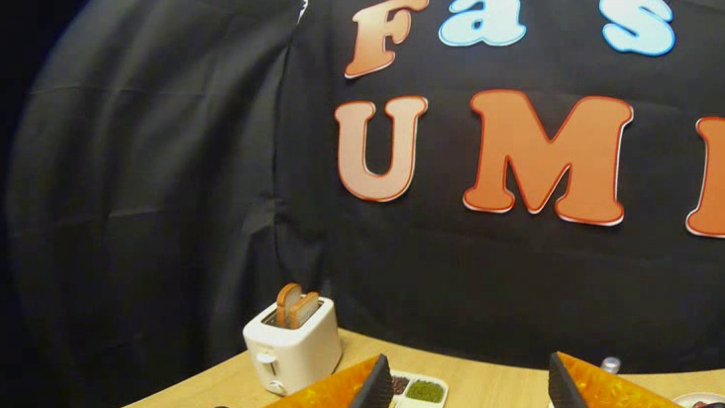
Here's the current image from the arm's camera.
**Question:** Which is at less depth: the white toaster located at column 292, row 345 or the spot at column 501, row 354?
**Answer:** The white toaster located at column 292, row 345.

**Question:** Say which is more distant from the camera: the white dish located at column 704, row 397 or the spot at column 442, row 68.
**Answer:** The spot at column 442, row 68.

**Question:** How far back from the lens is the divided tray located at column 418, row 399? Answer in centimetres. A rough figure will do.
**Answer:** 51cm.

**Question:** Is the gap between the camera and the spot at column 325, row 202 smaller than 140cm? Answer yes or no.
**Answer:** Yes.

**Question:** In terms of distance from the camera, does the spot at column 569, row 337 exceed the spot at column 530, row 393? Answer yes or no.
**Answer:** Yes.

**Question:** Find the distance between the spot at column 689, row 326 and the camera. Answer in centimetres. A rough figure will do.
**Answer:** 41cm.

**Question:** Tell me if the spot at column 372, row 51 is nearer to the camera than 70cm. Answer yes or no.
**Answer:** No.

**Question:** Taking depth into account, what's the distance between the spot at column 325, row 202 and the white dish located at column 704, row 397? Answer in centimetres. A rough figure will do.
**Answer:** 117cm.

